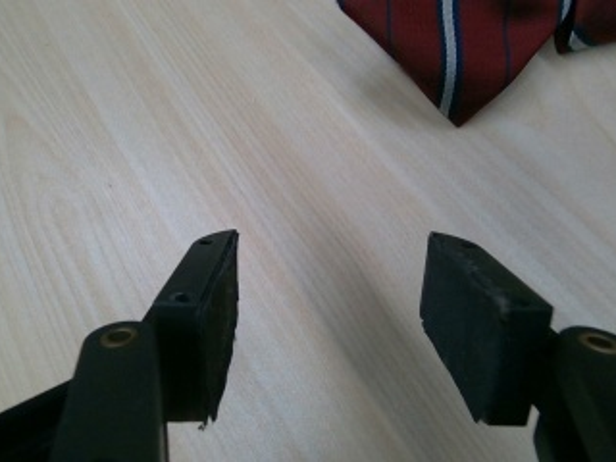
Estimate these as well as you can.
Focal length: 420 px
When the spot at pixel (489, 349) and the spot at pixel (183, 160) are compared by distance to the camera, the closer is the spot at pixel (489, 349).
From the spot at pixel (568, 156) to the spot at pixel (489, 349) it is 103 mm.
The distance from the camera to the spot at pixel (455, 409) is 134 mm.
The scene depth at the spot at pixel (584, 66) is 151 mm.
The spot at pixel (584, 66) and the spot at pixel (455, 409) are 127 mm apart.
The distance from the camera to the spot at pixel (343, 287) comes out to 147 mm.
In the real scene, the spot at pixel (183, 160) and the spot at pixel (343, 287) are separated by 81 mm, point to point.
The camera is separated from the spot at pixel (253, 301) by 151 mm.
